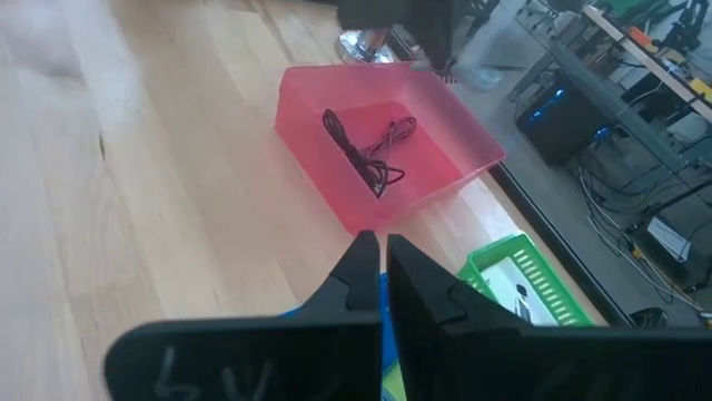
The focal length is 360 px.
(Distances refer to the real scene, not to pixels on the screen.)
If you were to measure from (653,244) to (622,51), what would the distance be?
152.8 centimetres

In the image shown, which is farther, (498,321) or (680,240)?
(680,240)

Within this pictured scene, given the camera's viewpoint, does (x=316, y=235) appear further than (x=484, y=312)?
Yes

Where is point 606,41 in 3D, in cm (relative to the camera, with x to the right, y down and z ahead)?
(205.4, -127.9, 292.6)

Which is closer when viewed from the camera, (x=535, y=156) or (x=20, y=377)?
(x=20, y=377)

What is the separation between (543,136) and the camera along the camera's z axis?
2966 millimetres

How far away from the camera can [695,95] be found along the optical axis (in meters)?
2.359

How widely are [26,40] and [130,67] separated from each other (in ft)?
0.268

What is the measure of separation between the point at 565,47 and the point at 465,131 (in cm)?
337.7

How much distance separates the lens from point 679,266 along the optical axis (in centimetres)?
263.8

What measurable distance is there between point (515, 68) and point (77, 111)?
3.820 meters

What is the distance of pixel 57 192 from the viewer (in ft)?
0.869

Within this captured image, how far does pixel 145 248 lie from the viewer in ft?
0.886

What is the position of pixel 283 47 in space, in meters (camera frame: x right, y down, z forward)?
(-0.103, -0.213, 0.508)

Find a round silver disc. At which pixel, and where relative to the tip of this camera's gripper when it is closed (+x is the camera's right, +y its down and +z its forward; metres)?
(357,50), offset (-0.008, -0.249, 0.454)

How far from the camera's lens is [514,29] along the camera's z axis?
3549 millimetres

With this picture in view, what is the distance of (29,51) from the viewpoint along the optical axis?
323mm

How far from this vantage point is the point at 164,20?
429 millimetres
